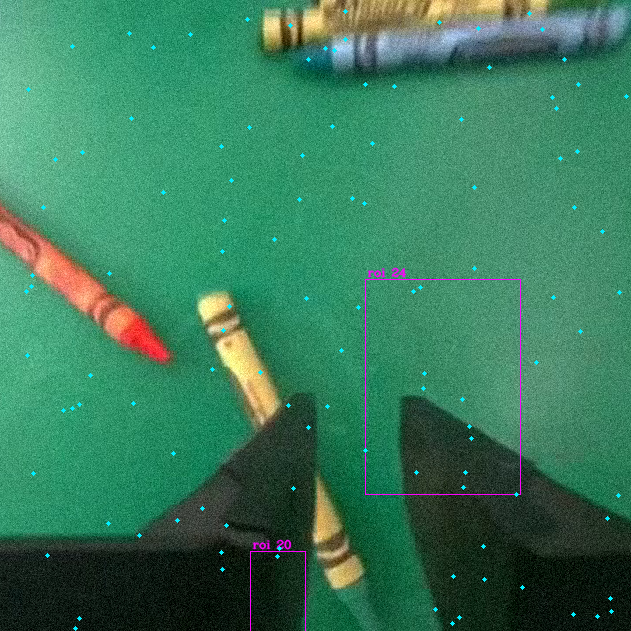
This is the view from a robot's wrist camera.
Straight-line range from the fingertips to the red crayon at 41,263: 4 in.
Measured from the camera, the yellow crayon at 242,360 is 6 in away.
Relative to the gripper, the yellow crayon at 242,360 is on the left.
